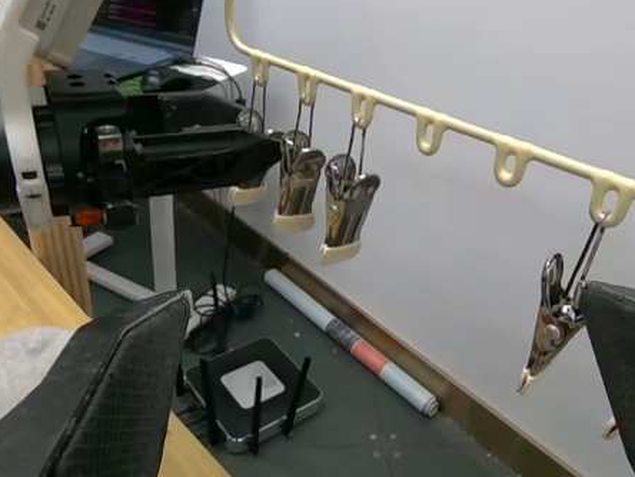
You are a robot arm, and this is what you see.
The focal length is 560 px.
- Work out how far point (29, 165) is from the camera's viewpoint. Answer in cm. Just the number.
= 21.6
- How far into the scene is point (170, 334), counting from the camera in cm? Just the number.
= 9.7
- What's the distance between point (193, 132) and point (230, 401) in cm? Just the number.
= 98.0
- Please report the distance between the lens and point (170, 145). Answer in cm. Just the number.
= 23.5
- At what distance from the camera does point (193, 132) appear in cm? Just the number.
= 24.2
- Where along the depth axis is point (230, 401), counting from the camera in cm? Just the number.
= 113.7
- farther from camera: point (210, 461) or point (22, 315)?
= point (22, 315)
